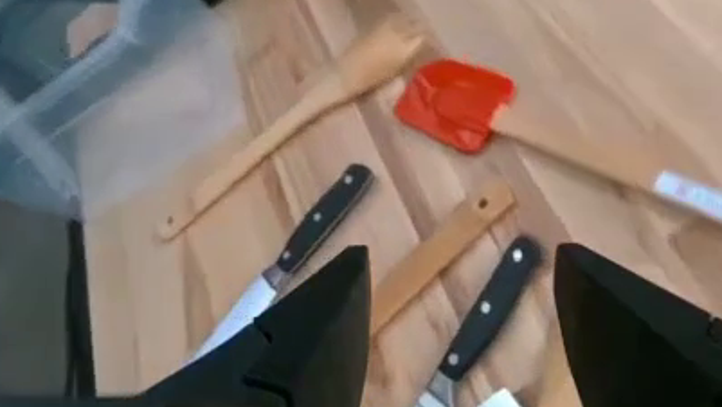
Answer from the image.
### Estimate the depth separation of the point at (155, 332) relative to the point at (285, 371). No need to be exact. Spell it out.
Eighteen inches.

### Looking at this photo, what's the depth of the point at (389, 53)? No need to be exact. Spell it out.
Nineteen inches.

### Along the viewing direction, how far away is the point at (206, 197)? No need to be exact. Spell it out.
Twenty-one inches.

### How far from the camera would you say the point at (433, 144) is? No need to be exact. Spell it out.
Seventeen inches.

### Tell me the distance from the viewpoint to the point at (379, 56). No need to be exact. Spell it out.
Nineteen inches.

### Work out how far the point at (254, 148) is from the camera's viewpoint. No need to be exact. Spell it out.
Twenty-one inches.

